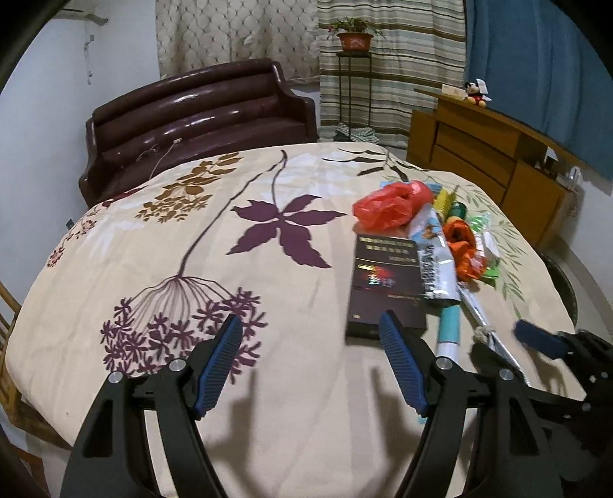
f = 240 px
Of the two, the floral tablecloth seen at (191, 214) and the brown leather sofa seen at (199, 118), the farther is the brown leather sofa.
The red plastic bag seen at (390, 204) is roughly 4.5 centimeters across.
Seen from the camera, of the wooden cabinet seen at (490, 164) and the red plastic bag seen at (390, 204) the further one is the wooden cabinet.
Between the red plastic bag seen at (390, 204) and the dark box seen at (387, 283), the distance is 9.2 centimeters.
